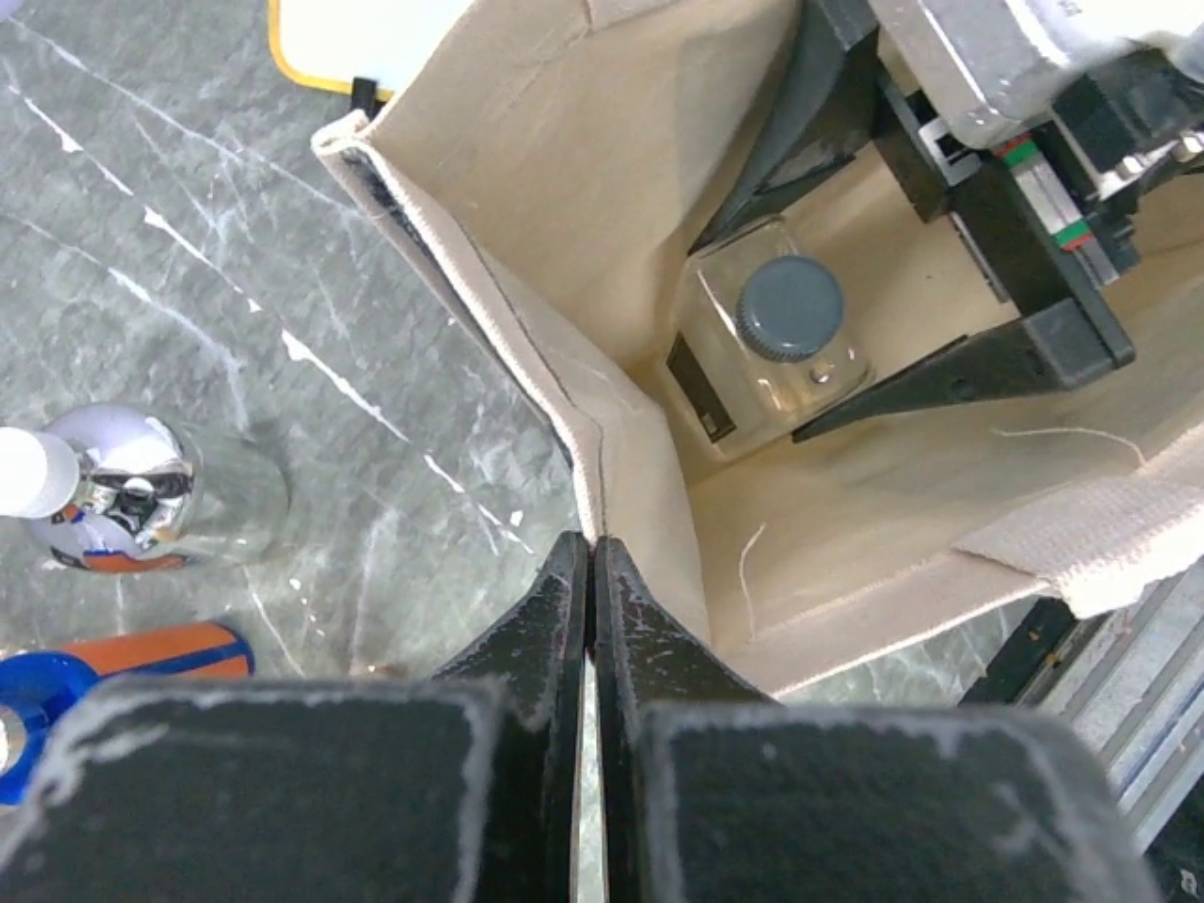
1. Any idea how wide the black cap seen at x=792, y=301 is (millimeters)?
About 37 millimeters.
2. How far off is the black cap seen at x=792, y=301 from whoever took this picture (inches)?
About 9.9 inches.
